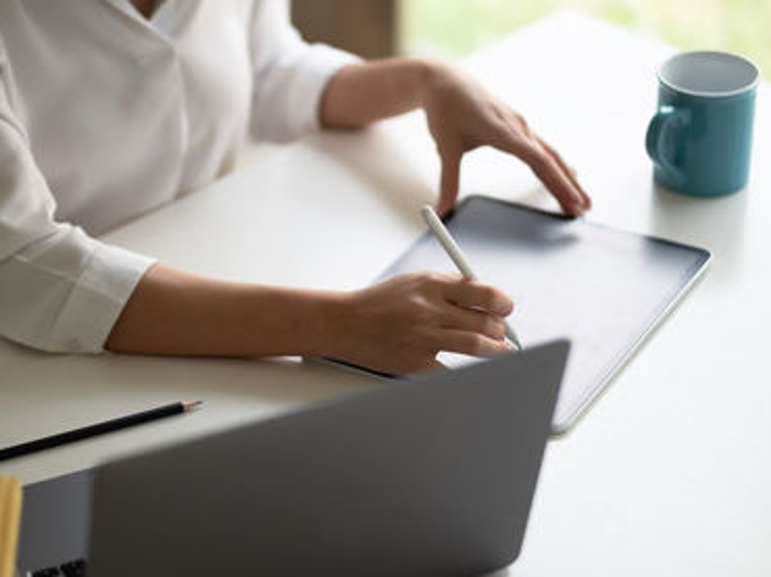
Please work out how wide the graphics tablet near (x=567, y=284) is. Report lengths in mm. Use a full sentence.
The graphics tablet near (x=567, y=284) is approximately 198 millimetres in width.
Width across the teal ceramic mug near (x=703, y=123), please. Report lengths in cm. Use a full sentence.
The teal ceramic mug near (x=703, y=123) measures 8.2 centimetres across.
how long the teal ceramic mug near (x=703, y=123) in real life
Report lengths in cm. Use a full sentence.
The real-world length of the teal ceramic mug near (x=703, y=123) comes to approximately 12.0 centimetres.
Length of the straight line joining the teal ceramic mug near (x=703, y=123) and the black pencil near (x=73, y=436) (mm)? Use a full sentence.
The Euclidean distance from the teal ceramic mug near (x=703, y=123) to the black pencil near (x=73, y=436) measures 584 millimetres.
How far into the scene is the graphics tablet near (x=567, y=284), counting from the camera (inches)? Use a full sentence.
In this image, the depth of the graphics tablet near (x=567, y=284) is roughly 63.9 inches.
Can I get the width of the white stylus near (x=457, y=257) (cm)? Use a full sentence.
In reality, the white stylus near (x=457, y=257) is 0.8 centimetres wide.
